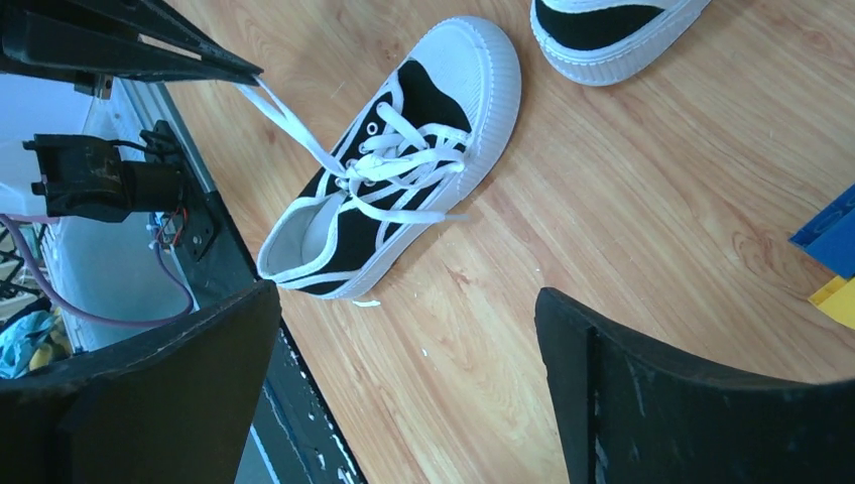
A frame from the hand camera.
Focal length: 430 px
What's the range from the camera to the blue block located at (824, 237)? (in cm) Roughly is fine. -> 19 centimeters.
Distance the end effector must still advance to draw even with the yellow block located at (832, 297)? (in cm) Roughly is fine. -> 2 centimeters.
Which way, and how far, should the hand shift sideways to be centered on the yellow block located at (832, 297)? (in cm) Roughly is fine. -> Right by 19 centimeters.
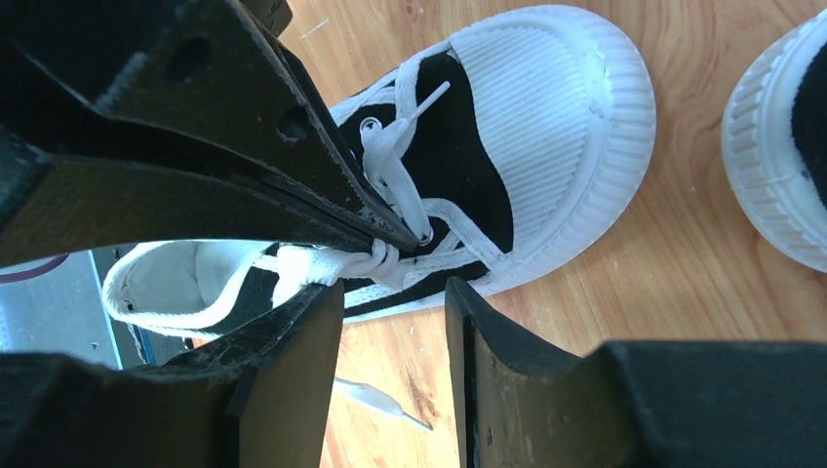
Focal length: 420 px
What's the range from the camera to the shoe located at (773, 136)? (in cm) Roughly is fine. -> 9 centimeters.
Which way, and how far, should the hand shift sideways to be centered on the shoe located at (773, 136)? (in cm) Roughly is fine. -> Right by 9 centimeters.
